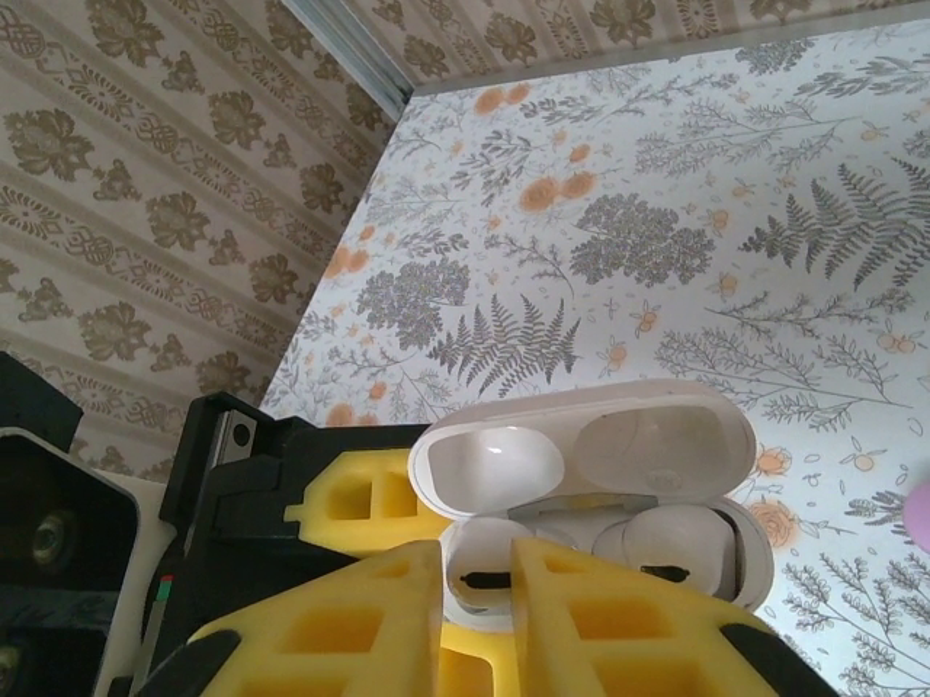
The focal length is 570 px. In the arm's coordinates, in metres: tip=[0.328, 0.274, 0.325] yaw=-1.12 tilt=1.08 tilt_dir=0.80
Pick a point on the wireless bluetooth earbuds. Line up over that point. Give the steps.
Wireless bluetooth earbuds: pixel (491, 559)
Where the gripper would land: (502, 571)
Offset right in the picture ≈ -0.002 m
Offset up in the picture ≈ 0.002 m
Picture right, in the arm's axes = (cos(yaw), sin(yaw)) = (cos(-1.12), sin(-1.12)) = (0.436, -0.900)
Picture up, in the arm's axes = (-sin(yaw), cos(yaw)) = (0.900, 0.436)
Move = offset right * picture right + offset up * picture up = -0.002 * (0.436, -0.900) + 0.002 * (0.900, 0.436) = (0.001, 0.003) m
New position = tip + move = (0.328, 0.274) + (0.001, 0.003) = (0.329, 0.277) m
Length of the move = sqrt(0.001^2 + 0.003^2) = 0.003 m
Already lined up (within 0.02 m)? 0.003 < 0.02, so yes
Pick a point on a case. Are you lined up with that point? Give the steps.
Case: pixel (581, 450)
Where the gripper would land: (502, 571)
Offset right in the picture ≈ 0.019 m
Offset up in the picture ≈ 0.018 m
Picture right, in the arm's axes = (cos(yaw), sin(yaw)) = (cos(-1.12), sin(-1.12)) = (0.436, -0.900)
Picture up, in the arm's axes = (-sin(yaw), cos(yaw)) = (0.900, 0.436)
Move = offset right * picture right + offset up * picture up = 0.019 * (0.436, -0.900) + 0.018 * (0.900, 0.436) = (0.024, -0.009) m
New position = tip + move = (0.328, 0.274) + (0.024, -0.009) = (0.352, 0.265) m
Length of the move = sqrt(0.024^2 + (-0.009)^2) = 0.026 m
Lined up (within 0.02 m)? 0.026 >= 0.02, so no
